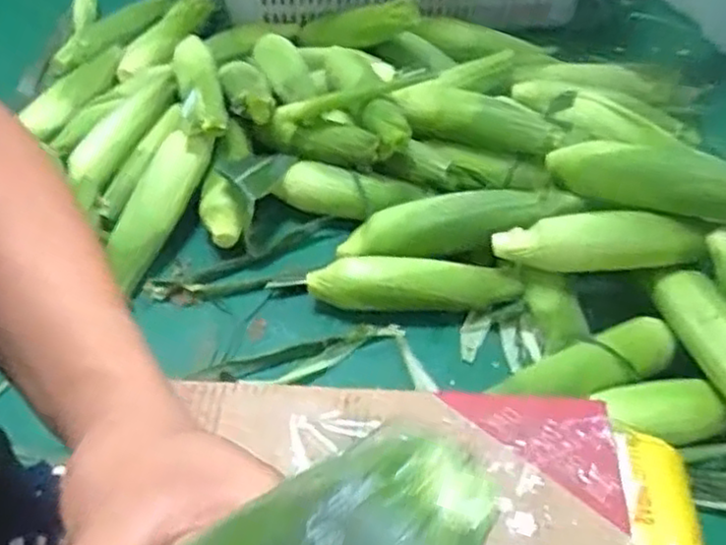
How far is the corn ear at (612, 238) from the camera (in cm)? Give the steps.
Endpoints: (491, 245), (707, 232)
True size ≈ 21.0 cm
Size in pixels = sqrt((707 - 491)^2 + (245 - 232)^2) = 216 px
Focal length ≈ 690 px
Depth = focal length * true size / size in pixels = 690 * 21.0 / 216 = 67.1 cm
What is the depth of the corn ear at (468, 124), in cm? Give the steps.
Endpoints: (391, 96), (565, 136)
True size ≈ 20.5 cm
Size in pixels = sqrt((565 - 391)^2 + (136 - 96)^2) = 179 px
Depth = focal length * true size / size in pixels = 690 * 20.5 / 179 = 79.0 cm
